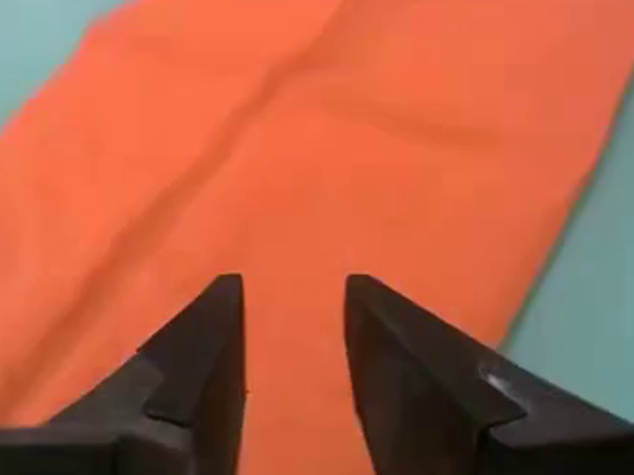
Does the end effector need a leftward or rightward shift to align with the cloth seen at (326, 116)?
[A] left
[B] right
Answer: B
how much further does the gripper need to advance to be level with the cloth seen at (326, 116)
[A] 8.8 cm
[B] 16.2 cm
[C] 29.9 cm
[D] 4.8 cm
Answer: B
